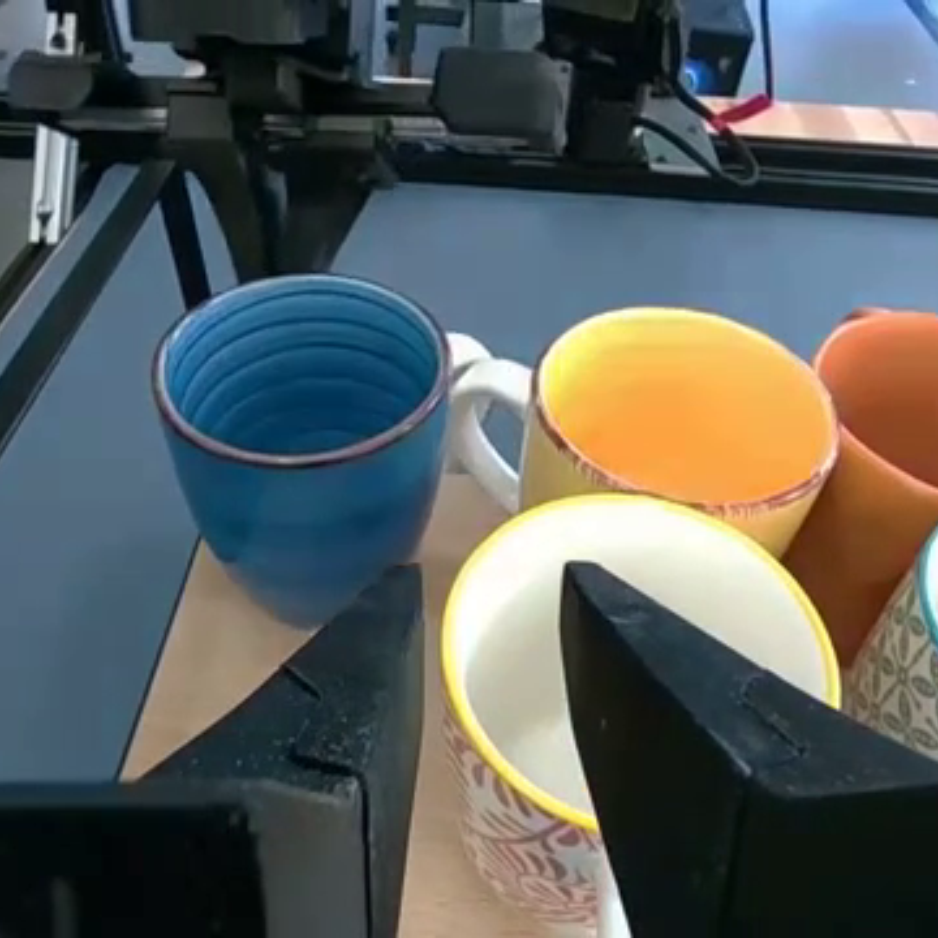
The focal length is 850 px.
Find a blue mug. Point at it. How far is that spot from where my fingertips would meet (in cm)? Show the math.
Where the fingertips would meet: pixel (512, 606), depth ≈ 10.9 cm
Blue mug: pixel (306, 366), depth ≈ 28.7 cm
Ahead = object depth - fingertip depth = 28.7 - 10.9 = 17.8 cm
Right of the fingertips ≈ -5.2 cm
Down from the fingertips ≈ -5.0 cm
Straight-line distance = sqrt(ahead^2 + right^2 + down^2) = sqrt(17.8^2 + (-5.2)^2 + (-5.0)^2) = 19.2 cm
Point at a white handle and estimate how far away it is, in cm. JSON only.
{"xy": [496, 381], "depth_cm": 27.6}
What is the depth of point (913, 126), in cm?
66.5
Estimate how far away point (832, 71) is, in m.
2.63
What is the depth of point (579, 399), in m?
0.27
